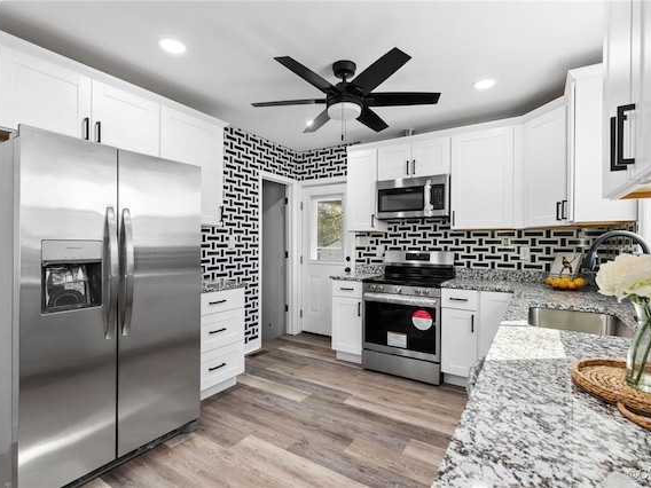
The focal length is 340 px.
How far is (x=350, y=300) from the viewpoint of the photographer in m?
3.45

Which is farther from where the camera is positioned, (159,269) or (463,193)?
(463,193)

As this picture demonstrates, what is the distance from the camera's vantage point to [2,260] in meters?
1.64

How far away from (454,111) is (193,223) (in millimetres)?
2556

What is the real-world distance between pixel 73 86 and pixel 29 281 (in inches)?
52.2

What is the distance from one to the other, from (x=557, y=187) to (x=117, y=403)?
328 centimetres

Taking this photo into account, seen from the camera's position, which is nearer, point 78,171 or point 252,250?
point 78,171

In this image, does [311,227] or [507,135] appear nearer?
[507,135]

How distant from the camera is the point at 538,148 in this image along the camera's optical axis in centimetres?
269

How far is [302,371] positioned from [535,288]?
222 centimetres

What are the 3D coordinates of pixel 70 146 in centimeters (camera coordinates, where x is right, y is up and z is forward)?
(-126, 49, 169)

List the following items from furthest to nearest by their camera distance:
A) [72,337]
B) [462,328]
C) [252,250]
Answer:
1. [252,250]
2. [462,328]
3. [72,337]

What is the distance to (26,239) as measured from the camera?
1.55 metres

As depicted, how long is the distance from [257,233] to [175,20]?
2424mm

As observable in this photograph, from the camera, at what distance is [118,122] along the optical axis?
2.38m

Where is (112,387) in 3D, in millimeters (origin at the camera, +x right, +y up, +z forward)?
(-1141, -773, 1828)

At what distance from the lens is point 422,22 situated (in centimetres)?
191

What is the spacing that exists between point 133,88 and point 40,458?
2.28 m

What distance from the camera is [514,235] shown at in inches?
126

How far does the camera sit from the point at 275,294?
4.59 metres

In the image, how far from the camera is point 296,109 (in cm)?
312

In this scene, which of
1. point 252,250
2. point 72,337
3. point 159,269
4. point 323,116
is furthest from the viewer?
point 252,250

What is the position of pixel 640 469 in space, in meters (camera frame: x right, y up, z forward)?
(0.50, -0.36, 0.52)
